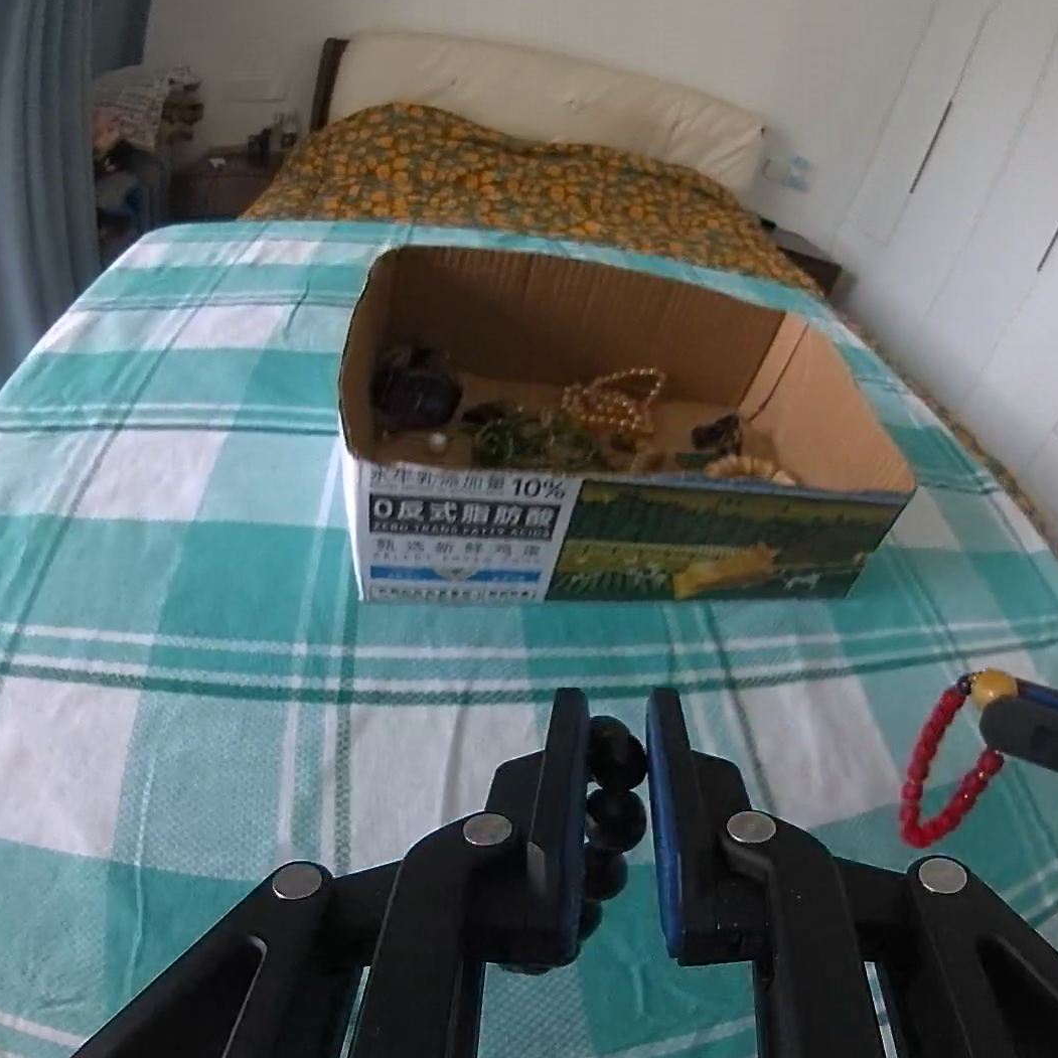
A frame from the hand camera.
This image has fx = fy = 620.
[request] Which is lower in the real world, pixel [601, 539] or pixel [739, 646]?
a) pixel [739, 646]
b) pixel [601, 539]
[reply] a
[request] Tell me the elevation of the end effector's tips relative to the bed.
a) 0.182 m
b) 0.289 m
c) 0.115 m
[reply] c
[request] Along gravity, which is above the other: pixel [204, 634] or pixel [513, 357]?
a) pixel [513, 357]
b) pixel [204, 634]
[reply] a
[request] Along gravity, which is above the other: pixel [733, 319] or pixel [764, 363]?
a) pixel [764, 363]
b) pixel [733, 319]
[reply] b
